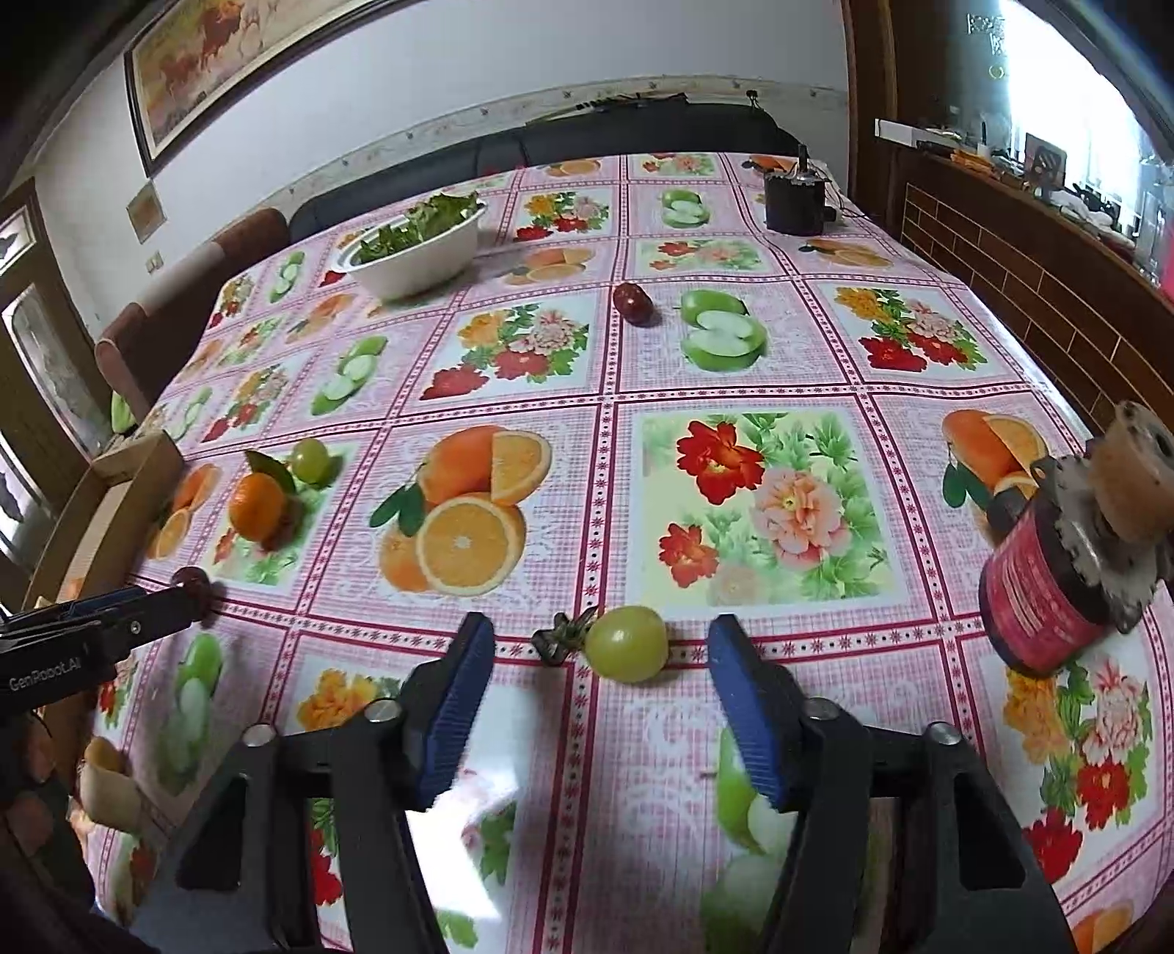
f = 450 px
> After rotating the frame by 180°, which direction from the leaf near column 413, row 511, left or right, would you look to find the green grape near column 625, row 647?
left
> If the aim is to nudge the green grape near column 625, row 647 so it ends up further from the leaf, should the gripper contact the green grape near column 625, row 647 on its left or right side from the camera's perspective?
left
